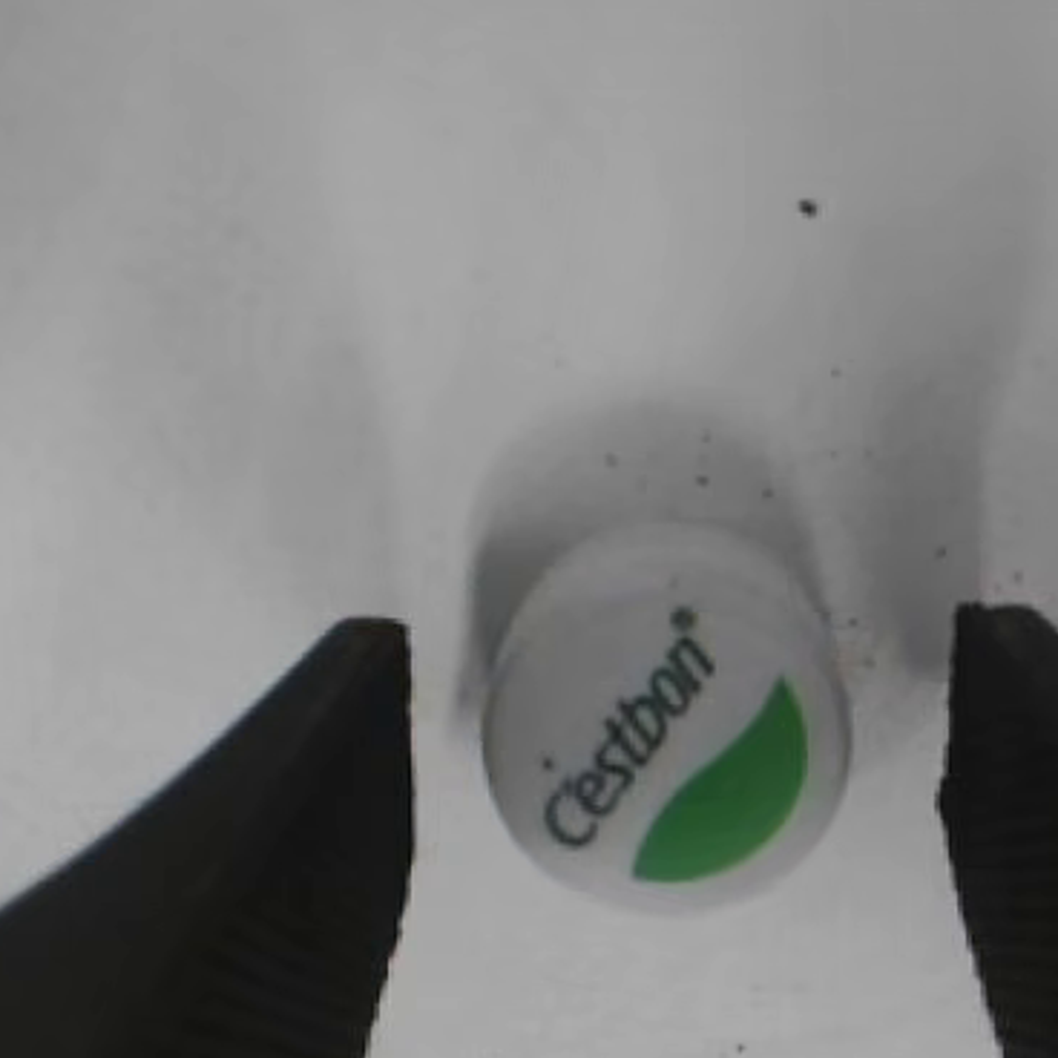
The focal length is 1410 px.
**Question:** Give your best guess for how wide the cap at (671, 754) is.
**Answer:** Something like 2.9 cm.

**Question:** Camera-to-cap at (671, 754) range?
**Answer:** Somewhere near 11.2 cm.

